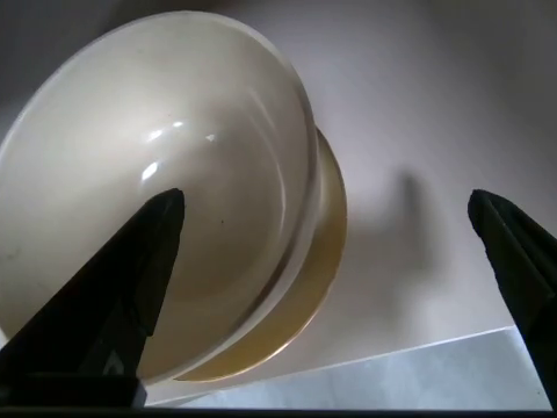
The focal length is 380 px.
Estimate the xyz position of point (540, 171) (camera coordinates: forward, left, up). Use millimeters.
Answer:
(176, -127, 18)

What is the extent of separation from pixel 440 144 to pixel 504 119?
1.33 inches

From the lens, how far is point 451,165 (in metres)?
0.188

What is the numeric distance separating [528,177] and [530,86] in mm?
47

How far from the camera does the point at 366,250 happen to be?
193mm

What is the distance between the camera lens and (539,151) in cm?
17.8

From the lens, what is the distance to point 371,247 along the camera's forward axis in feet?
0.633

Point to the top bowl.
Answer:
[100, 192]

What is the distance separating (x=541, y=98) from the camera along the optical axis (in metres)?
0.180

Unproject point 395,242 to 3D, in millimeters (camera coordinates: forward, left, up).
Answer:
(191, -60, -17)

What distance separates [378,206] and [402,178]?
1.9 centimetres

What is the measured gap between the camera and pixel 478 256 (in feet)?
0.581

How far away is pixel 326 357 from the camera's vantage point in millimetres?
190

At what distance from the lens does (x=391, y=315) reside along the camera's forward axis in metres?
0.184

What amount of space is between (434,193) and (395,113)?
1.82 inches
